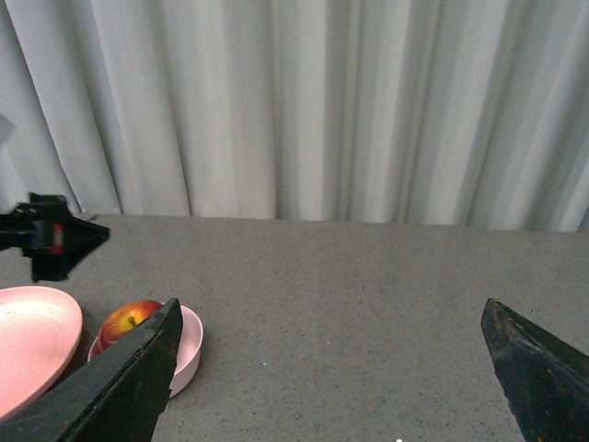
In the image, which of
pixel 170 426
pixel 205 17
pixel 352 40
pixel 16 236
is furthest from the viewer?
pixel 352 40

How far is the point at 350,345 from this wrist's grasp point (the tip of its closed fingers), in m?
0.381

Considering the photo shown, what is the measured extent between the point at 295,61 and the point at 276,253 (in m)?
0.320

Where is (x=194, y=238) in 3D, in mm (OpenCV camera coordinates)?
(-183, 25, 671)

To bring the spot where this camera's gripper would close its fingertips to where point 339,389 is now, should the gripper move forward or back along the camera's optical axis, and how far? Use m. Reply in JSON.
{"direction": "forward", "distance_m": 0.302}

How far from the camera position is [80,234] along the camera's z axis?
0.344 metres

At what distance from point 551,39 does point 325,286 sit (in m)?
0.516

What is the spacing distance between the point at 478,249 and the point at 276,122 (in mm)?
420

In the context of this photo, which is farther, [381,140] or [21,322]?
[381,140]

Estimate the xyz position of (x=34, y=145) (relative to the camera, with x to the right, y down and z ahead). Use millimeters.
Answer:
(-484, -148, 675)

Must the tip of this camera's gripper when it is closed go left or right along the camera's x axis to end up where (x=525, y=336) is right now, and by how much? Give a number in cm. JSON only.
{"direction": "right", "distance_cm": 4.5}

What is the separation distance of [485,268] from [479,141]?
225 millimetres

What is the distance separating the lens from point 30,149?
0.678 m

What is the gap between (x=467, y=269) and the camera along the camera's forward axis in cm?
58.9

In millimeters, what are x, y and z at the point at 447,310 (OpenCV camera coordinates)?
(212, 119, 507)

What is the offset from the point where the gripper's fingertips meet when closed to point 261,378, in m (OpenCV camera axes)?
(-0.045, 0.152, 0.314)

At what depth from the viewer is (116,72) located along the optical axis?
58.6cm

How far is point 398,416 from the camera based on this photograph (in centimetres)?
37.4

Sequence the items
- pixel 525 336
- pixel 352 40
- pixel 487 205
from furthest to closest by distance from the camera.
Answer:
1. pixel 487 205
2. pixel 352 40
3. pixel 525 336

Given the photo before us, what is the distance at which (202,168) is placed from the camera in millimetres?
694

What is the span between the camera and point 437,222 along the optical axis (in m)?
0.734

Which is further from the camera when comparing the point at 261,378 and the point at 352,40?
the point at 352,40

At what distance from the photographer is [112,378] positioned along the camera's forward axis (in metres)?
0.069

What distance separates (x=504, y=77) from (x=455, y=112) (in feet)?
0.311

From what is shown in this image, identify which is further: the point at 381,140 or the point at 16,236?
the point at 381,140

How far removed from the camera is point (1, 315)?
0.494 metres

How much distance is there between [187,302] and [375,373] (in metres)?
0.276
